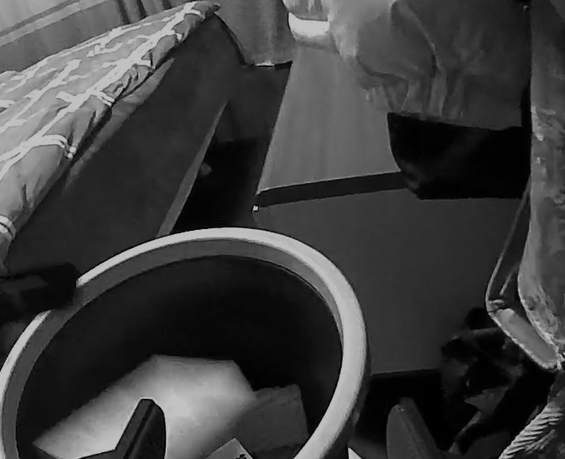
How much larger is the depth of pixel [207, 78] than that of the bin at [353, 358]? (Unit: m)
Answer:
1.56
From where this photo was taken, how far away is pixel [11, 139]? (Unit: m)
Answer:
1.15
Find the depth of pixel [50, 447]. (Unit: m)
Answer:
0.28
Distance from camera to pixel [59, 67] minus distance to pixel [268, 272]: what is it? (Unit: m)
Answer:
1.44
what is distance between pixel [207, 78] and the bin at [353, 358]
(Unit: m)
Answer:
1.71
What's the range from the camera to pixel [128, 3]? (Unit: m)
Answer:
2.77
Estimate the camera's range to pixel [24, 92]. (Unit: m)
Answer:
1.64
